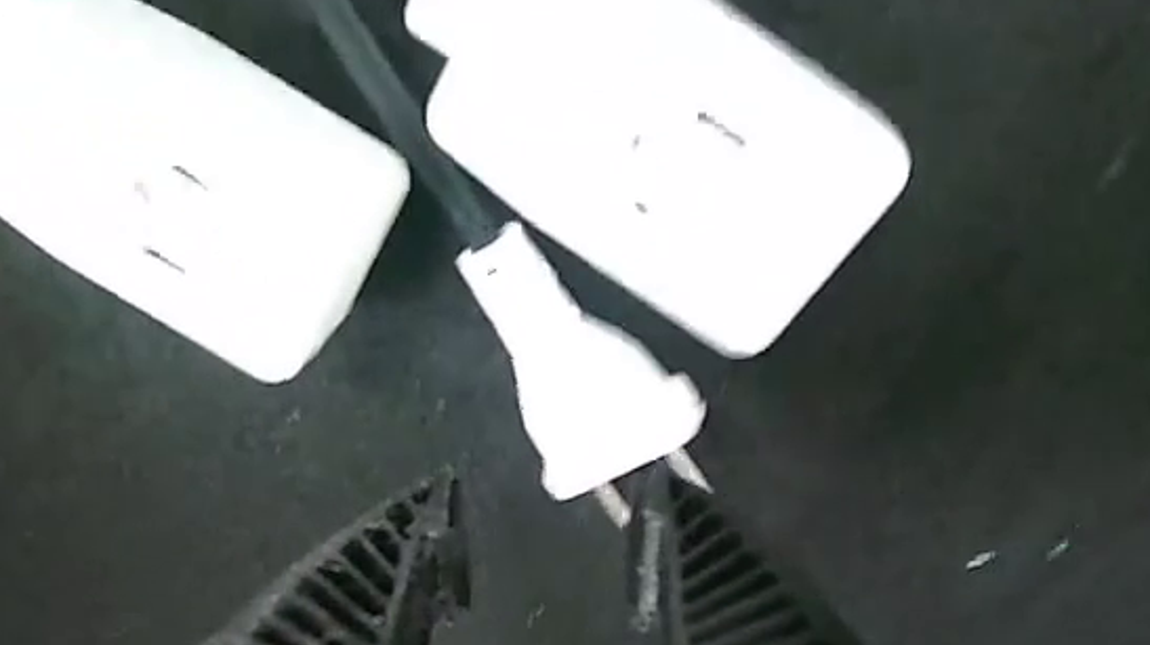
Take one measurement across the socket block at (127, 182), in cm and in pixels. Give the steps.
Physical size ~ 3.3 cm
Edges: (75, 270), (213, 39)
Size in the image = sqrt((213 - 75)**2 + (270 - 39)**2) = 269 px
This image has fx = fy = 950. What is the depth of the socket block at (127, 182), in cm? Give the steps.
Distance from the camera = focal length * physical size / size in the image = 950 * 3.3 / 269 = 11.7 cm
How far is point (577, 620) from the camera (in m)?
0.170
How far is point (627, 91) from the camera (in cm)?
9.9
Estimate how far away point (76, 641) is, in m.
0.179
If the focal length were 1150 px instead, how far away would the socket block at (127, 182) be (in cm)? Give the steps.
Distance from the camera = focal length * physical size / size in the image = 1150 * 3.3 / 269 = 14.1 cm
